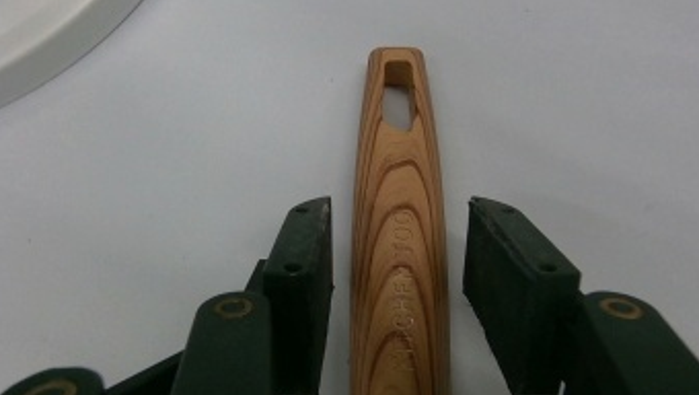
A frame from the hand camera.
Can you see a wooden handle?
yes
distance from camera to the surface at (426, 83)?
~12.6 cm
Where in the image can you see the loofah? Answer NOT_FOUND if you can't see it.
NOT_FOUND
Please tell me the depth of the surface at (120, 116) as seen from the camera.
~13.7 cm
